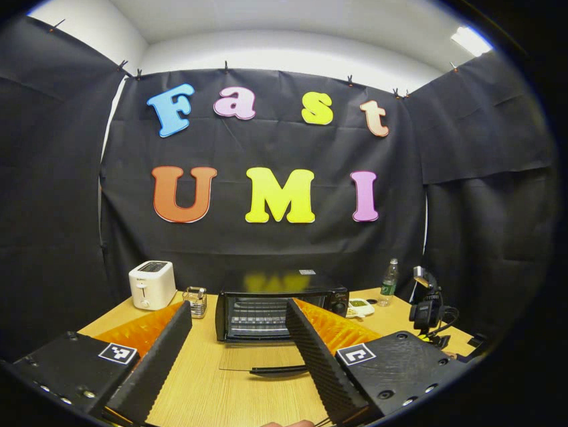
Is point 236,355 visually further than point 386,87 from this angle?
No

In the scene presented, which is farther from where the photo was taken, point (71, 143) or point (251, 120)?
point (251, 120)

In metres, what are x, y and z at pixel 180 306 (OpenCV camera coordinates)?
(-0.066, 0.073, 0.119)

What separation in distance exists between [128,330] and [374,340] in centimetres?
12.5

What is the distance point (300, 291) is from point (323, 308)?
0.086 m

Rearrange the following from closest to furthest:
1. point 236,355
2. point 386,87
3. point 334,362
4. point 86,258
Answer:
1. point 334,362
2. point 236,355
3. point 86,258
4. point 386,87

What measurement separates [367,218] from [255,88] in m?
0.958

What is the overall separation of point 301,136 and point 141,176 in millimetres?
810

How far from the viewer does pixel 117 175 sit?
0.751 m

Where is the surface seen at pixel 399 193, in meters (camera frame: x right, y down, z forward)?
(0.644, -0.119, 1.059)

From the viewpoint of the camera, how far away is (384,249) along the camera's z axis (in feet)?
3.414

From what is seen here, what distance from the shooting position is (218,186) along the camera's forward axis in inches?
35.67

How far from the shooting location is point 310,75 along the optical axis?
100.7 centimetres

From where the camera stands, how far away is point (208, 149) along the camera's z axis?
90.7 cm

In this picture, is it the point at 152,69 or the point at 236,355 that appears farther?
the point at 152,69

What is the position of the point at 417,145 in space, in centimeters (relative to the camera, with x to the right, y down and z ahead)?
(84.5, -44.9, 106.3)

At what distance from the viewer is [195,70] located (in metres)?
0.867

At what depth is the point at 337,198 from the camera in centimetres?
101.2

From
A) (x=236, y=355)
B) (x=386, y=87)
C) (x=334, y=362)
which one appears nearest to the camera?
(x=334, y=362)

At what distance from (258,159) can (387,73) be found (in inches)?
53.05

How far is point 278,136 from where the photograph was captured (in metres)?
0.987

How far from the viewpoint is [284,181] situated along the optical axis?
0.980 metres

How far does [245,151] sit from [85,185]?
2.494 ft
